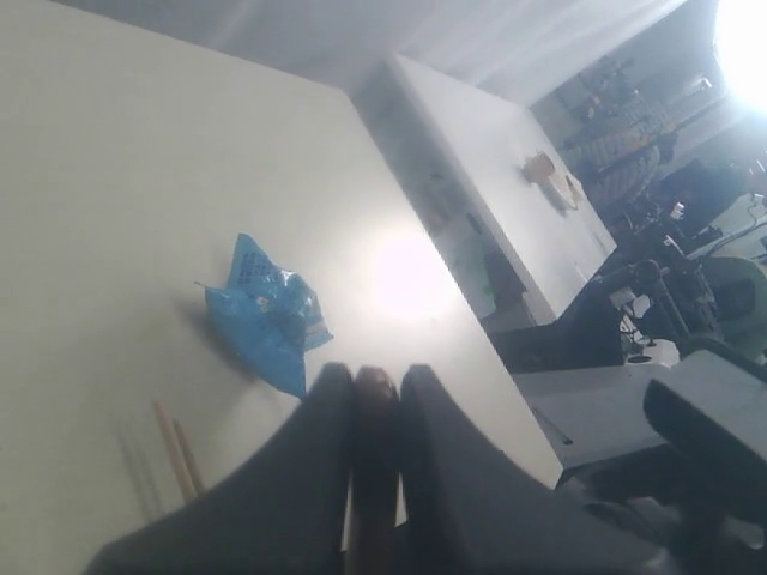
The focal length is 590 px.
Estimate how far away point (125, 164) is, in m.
0.51
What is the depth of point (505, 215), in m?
1.32
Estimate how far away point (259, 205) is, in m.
0.62
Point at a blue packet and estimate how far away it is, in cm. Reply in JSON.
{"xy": [265, 312], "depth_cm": 44.9}
